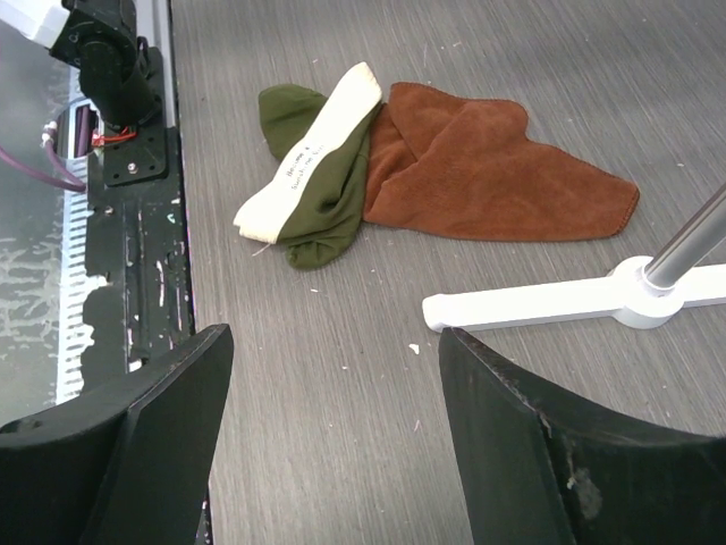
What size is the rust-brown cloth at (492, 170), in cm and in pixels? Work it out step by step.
Actual size ≈ 25.4 cm
Opposite edges: (372, 149), (637, 197)
Size in pixels = √((637 − 372)² + (197 − 149)²) = 269 px
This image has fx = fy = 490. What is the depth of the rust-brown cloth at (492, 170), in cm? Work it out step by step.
Distance from the camera = focal length × actual size ÷ size in pixels = 490 × 25.4 ÷ 269 = 46.3 cm
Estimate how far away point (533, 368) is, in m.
0.409
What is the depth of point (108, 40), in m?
0.441
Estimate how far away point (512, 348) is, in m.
0.418
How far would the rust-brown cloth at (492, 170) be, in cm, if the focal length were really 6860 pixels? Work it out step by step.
Distance from the camera = focal length × actual size ÷ size in pixels = 6860 × 25.4 ÷ 269 = 647.7 cm
